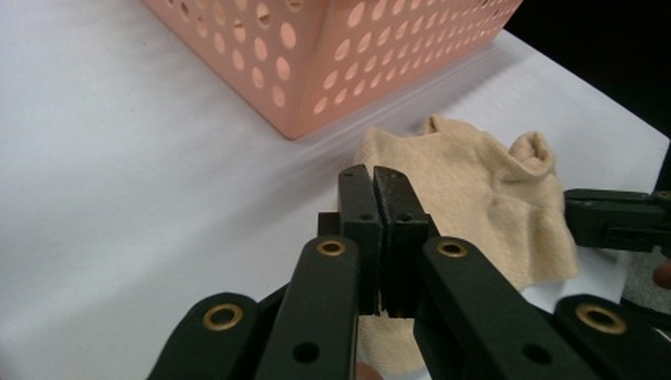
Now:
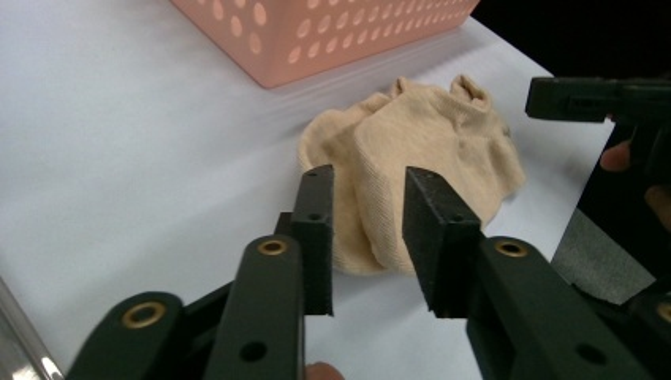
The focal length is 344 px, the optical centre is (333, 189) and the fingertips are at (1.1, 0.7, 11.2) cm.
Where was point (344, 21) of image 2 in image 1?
[372, 63]
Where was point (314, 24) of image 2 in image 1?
[342, 72]
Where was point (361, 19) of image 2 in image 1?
[390, 58]
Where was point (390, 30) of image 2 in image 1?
[419, 61]
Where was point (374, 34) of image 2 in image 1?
[403, 68]
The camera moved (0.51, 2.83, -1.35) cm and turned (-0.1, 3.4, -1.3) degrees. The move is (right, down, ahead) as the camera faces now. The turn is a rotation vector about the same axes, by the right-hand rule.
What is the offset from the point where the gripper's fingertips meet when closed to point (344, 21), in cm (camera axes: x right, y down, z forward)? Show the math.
In image 1: (372, 63)
Lens distortion: small
Without the rotation = (372, 63) rotated by (0.1, -3.4, 1.3) degrees = (354, 64)
Disparity in y = 64 − 21 = 43 px
Pixels from centre = 64 − 189 = -125 px
Depth = (focal length × move down − pixels from centre × move ahead) ÷ disparity = (344 × 2.83 − (-125) × (-1.35)) ÷ 43 = (973.52 − 168.75) ÷ 43 = 804.77 ÷ 43 = 18.7 cm
Right of the camera = (x − centre x) × depth ÷ focal length = (344 − 333) × 18.7 ÷ 344 = 0.6 cm
Down from the camera = (y − centre y) × depth ÷ focal length = (21 − 189) × 18.7 ÷ 344 = -9.1 cm
Offset = (right, down, depth) − fingertips = (0.6, -9.1, 18.7) − (1.1, 0.7, 11.2) = (-0.5, -9.8, 7.5) cm
Between the fingers? no
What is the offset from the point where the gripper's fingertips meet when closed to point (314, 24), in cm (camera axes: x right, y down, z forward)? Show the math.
In image 1: (342, 72)
Lens distortion: small
Without the rotation = (342, 72) rotated by (0.1, -3.4, 1.3) degrees = (324, 71)
Disparity in y = 71 − 24 = 47 px
Pixels from centre = 71 − 189 = -118 px
Depth = (focal length × move down − pixels from centre × move ahead) ÷ disparity = (344 × 2.83 − (-118) × (-1.35)) ÷ 47 = (973.52 − 159.3) ÷ 47 = 814.22 ÷ 47 = 17.3 cm
Right of the camera = (x − centre x) × depth ÷ focal length = (314 − 333) × 17.3 ÷ 344 = -1.0 cm
Down from the camera = (y − centre y) × depth ÷ focal length = (24 − 189) × 17.3 ÷ 344 = -8.3 cm
Offset = (right, down, depth) − fingertips = (-1.0, -8.3, 17.3) − (1.1, 0.7, 11.2) = (-2.1, -9.0, 6.1) cm
Between the fingers? no
